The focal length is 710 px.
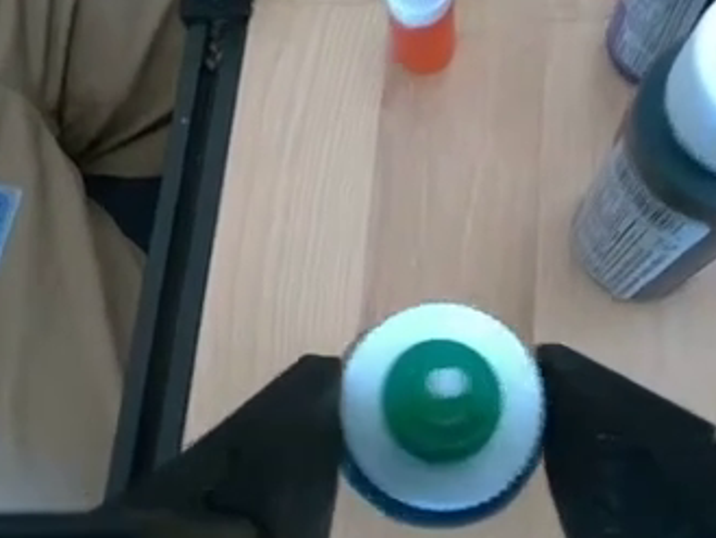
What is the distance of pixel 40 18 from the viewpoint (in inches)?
19.27

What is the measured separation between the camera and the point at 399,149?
201mm

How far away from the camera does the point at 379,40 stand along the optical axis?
0.693 ft

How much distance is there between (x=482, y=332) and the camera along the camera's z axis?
93 millimetres

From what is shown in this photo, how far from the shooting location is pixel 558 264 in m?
0.186

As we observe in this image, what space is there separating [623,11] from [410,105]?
0.204ft

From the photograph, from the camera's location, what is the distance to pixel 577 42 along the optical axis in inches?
7.93

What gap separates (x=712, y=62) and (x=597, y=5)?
0.121 m

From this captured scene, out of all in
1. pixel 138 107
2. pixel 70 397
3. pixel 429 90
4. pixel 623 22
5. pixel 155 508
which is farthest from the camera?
pixel 138 107

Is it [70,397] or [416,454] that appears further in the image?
[70,397]

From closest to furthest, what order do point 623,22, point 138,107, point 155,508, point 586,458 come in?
point 155,508, point 586,458, point 623,22, point 138,107

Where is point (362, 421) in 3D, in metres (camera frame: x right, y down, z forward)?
(0.001, 0.020, 0.092)

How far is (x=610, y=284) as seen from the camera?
0.173 meters

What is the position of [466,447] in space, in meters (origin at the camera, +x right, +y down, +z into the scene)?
(0.014, 0.022, 0.088)

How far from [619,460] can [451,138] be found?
0.447 ft

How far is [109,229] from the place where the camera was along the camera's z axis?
473mm

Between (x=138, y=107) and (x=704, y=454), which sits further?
(x=138, y=107)

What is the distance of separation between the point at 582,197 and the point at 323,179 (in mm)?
72

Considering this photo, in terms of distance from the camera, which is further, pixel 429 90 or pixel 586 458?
pixel 429 90

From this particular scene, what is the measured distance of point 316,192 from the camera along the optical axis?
0.202 meters

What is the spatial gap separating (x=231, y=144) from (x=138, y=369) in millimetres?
70

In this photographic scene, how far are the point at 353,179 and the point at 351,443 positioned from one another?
0.119 meters

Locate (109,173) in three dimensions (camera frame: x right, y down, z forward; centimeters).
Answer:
(-21.0, -8.1, 59.7)
